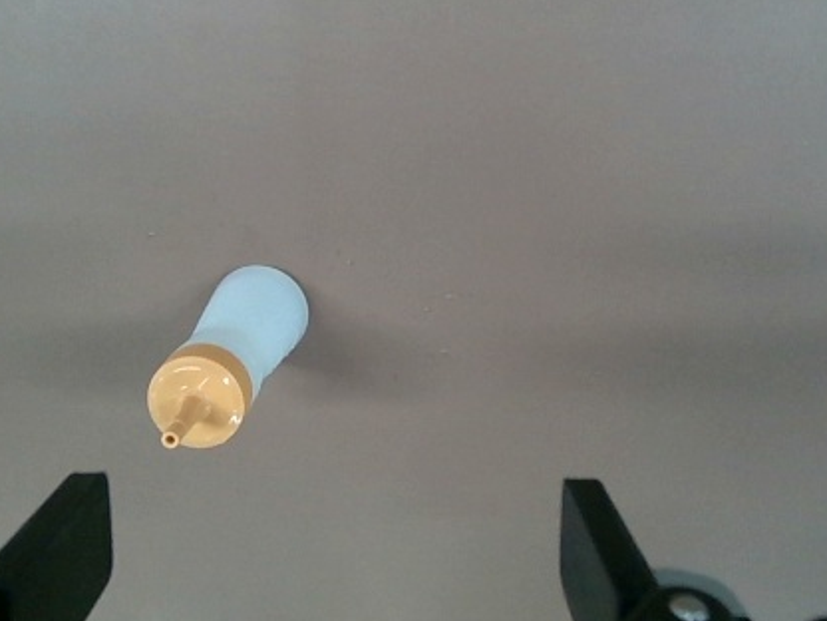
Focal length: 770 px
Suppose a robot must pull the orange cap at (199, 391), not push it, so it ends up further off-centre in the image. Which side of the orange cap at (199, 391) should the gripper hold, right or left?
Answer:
left
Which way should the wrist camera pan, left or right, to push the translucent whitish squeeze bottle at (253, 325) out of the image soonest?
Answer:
right
